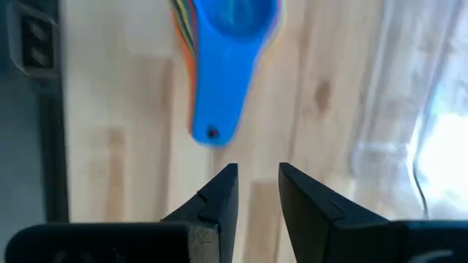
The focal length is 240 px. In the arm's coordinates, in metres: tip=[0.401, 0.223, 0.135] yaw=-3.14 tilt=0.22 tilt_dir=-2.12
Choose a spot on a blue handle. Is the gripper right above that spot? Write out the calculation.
Blue handle: at (212, 125)
Where the gripper would land: (232, 127)
Offset right in the picture ≈ -0.022 m
Offset up in the picture ≈ 0.012 m
Picture right, in the arm's axes = (cos(yaw), sin(yaw)) = (cos(-3.14), sin(-3.14)) = (-1.000, -0.002)
Picture up, in the arm's axes = (-sin(yaw), cos(yaw)) = (0.002, -1.000)
Move = offset right · picture right + offset up · picture up = -0.022 · (-1.000, -0.002) + 0.012 · (0.002, -1.000) = (0.022, -0.012) m
Target = tip + move = (0.401, 0.223) + (0.022, -0.012) = (0.423, 0.211) m
Length of the move = √(0.022² + (-0.012)²) = 0.025 m
Lined up (within 0.02 m)? 0.025 ≥ 0.02, so no
